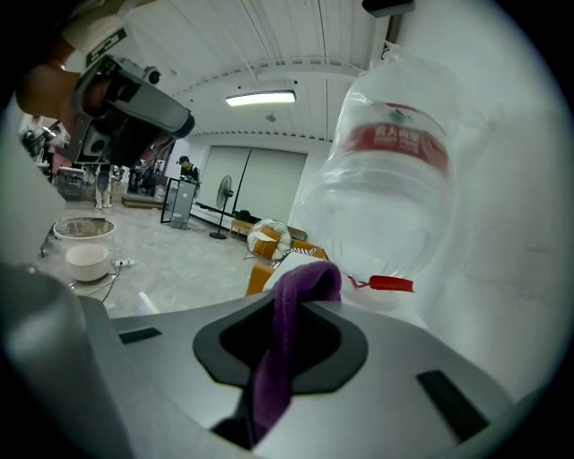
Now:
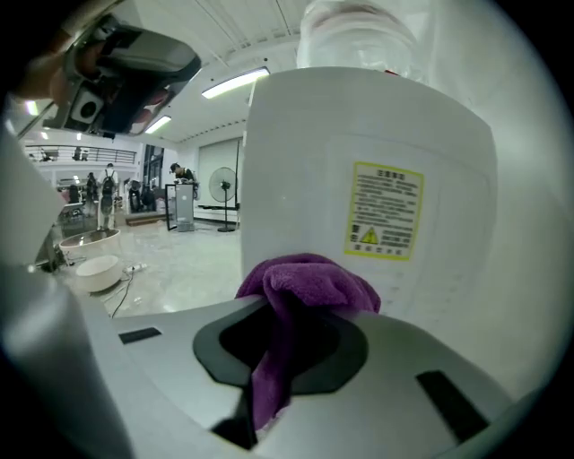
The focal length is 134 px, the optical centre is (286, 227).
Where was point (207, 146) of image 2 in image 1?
[219, 147]
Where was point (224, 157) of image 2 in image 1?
[233, 161]
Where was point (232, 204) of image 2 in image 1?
[230, 211]
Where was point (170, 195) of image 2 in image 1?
[172, 187]
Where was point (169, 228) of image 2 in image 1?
[163, 220]
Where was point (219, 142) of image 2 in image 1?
[231, 146]
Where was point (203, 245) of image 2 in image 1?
[192, 249]
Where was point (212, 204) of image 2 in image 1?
[209, 205]
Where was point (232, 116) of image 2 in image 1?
[250, 126]
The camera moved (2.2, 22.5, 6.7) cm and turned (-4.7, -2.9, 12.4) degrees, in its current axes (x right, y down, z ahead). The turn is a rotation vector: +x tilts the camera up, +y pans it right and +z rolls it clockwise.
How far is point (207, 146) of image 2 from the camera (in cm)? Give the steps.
Match in image 1: (219, 147)
Lens distortion: too large to triangulate
Depth by eye ≈ 391.8 cm
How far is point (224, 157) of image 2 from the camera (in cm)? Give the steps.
Match in image 1: (233, 161)
Lens distortion: too large to triangulate
Depth by eye ≈ 379.3 cm
